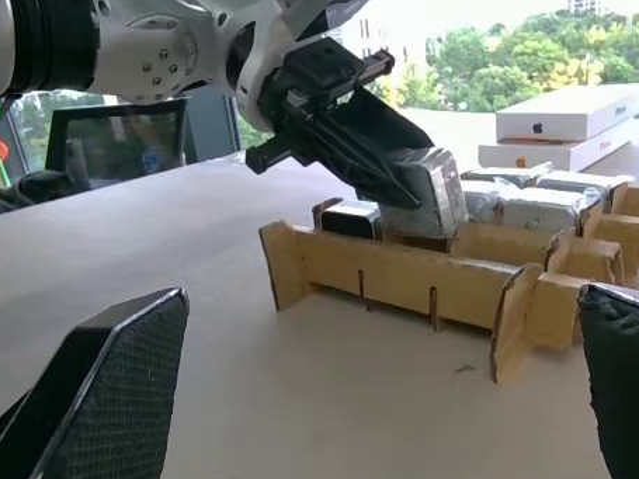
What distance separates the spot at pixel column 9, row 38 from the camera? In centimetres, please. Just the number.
26.3
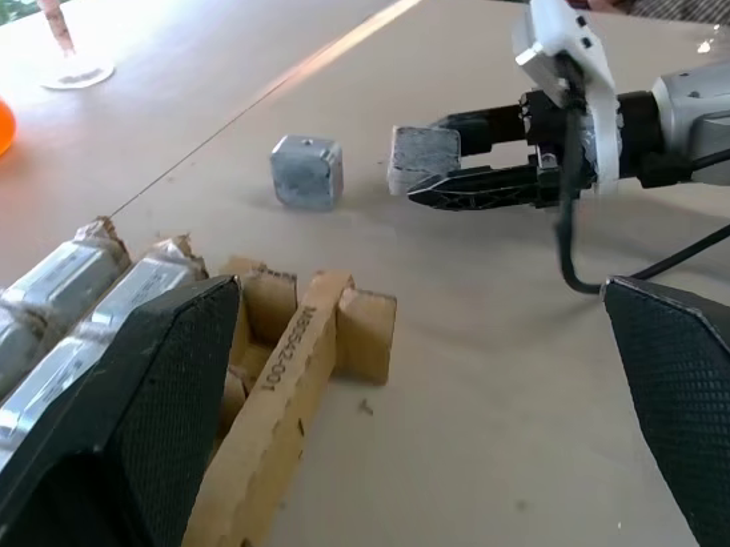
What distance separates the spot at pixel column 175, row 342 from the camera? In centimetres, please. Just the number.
7.3
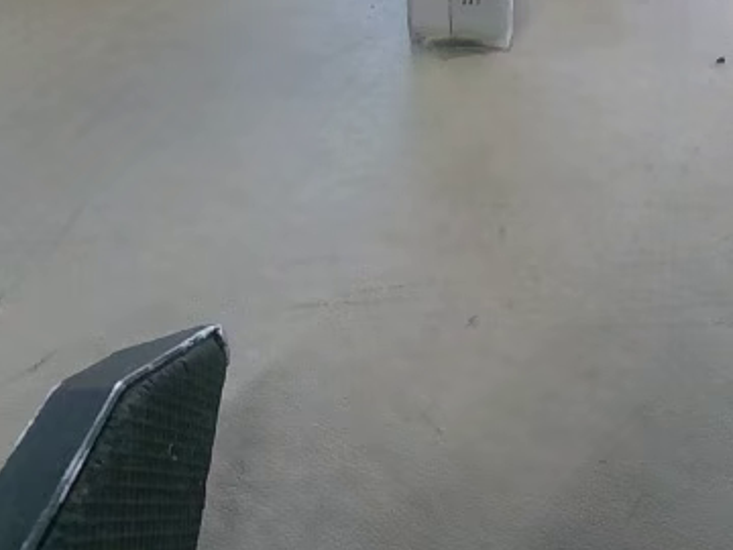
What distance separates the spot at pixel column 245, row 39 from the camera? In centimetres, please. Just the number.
20.4
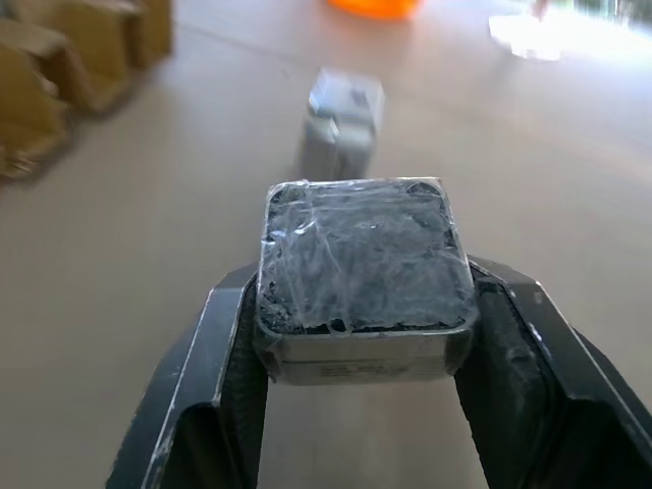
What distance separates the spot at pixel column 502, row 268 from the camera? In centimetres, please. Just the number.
8.2
